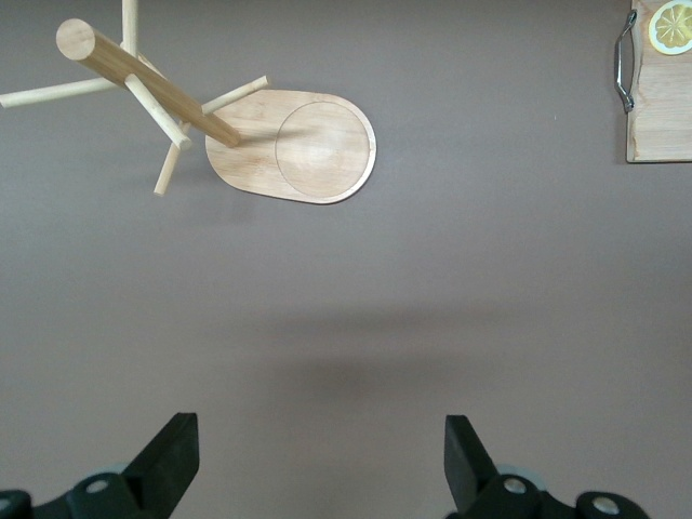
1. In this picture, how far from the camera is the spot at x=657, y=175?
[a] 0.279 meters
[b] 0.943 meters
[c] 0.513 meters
c
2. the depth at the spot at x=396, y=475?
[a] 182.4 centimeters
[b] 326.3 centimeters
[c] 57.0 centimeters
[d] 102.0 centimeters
c
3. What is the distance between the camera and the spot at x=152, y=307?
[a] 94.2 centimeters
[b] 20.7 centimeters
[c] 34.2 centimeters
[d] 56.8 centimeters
d
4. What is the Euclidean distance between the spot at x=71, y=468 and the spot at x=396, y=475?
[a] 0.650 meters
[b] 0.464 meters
b
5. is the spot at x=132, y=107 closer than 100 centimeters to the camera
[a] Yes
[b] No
a
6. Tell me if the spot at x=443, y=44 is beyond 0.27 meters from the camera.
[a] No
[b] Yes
b
